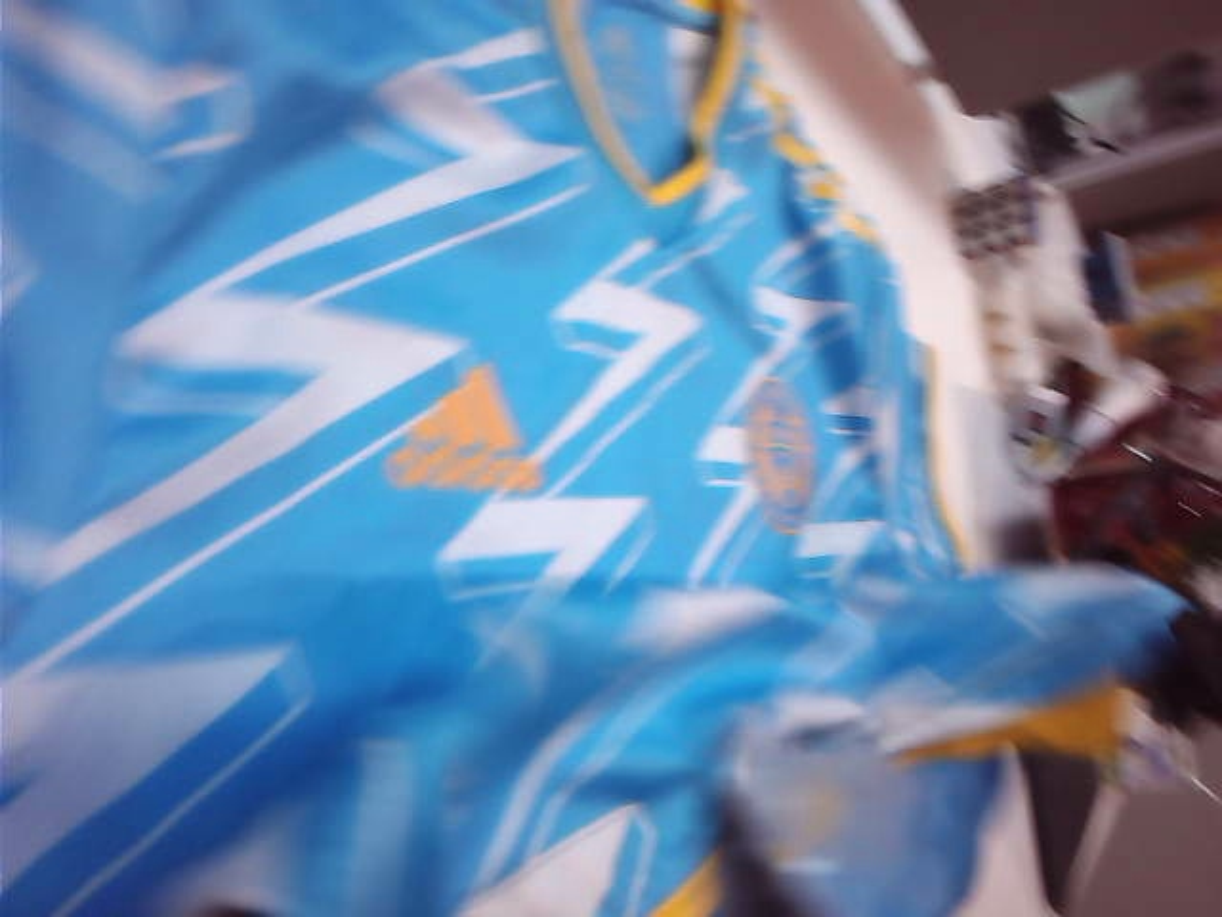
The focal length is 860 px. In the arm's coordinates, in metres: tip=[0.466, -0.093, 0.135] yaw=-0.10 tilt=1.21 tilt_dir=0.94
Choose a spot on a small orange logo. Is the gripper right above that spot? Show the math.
Small orange logo: pixel (463, 436)
Spot straight below the gripper: (138, 817)
Offset right in the image ~ 0.061 m
Offset up in the image ~ 0.095 m
Image right, in the arm's axes = (cos(yaw), sin(yaw)) = (cos(-0.10), sin(-0.10)) = (0.995, -0.100)
Image up, in the arm's axes = (-sin(yaw), cos(yaw)) = (0.100, 0.995)
Move = offset right * image right + offset up * image up = 0.061 * (0.995, -0.100) + 0.095 * (0.100, 0.995) = (0.070, 0.088) m
Goal = tip + move = (0.466, -0.093) + (0.070, 0.088) = (0.536, -0.005) m
Length of the move = sqrt(0.070**2 + 0.088**2) = 0.112 m
Lined up (within 0.02 m)? 0.112 >= 0.02, so no
